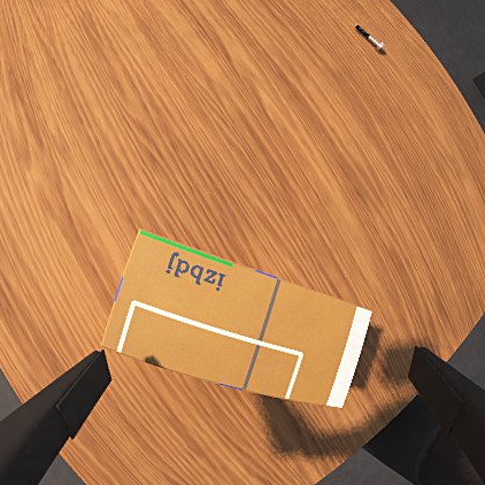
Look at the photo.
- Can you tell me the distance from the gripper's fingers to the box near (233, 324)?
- 0.033 m
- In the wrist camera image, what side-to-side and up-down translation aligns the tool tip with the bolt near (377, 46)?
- right by 0.127 m and up by 0.210 m
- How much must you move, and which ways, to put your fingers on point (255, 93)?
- left by 0.002 m, up by 0.128 m and forward by 0.168 m
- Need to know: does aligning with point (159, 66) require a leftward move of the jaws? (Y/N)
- Y
